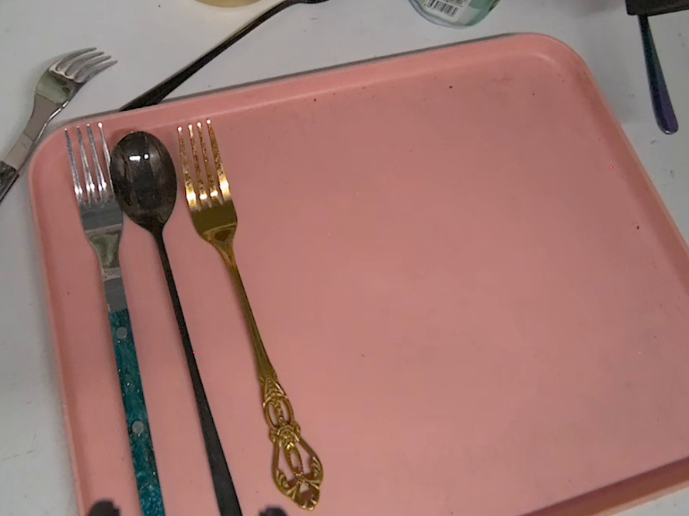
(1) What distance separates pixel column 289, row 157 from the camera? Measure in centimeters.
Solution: About 33.4 cm from the camera.
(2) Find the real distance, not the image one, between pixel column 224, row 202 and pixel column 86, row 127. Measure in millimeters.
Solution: I'd say 92 mm.
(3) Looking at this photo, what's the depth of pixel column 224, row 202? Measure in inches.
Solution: About 12.1 in from the camera.
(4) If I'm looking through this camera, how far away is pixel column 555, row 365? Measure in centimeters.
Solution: Its depth is about 35.0 cm.
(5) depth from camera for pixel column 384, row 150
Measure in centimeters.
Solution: About 35.7 cm from the camera.
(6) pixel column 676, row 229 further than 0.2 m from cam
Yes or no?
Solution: Yes.
